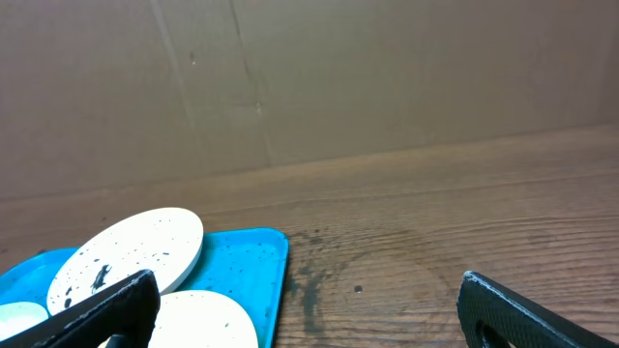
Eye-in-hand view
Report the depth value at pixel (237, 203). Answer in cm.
around 53.6 cm
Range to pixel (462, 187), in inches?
around 18.0 in
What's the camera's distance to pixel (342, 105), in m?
around 0.586 m
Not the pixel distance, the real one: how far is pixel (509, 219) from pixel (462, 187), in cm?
around 9.1 cm
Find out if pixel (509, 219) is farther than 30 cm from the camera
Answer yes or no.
yes
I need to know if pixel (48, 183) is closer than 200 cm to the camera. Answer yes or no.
yes
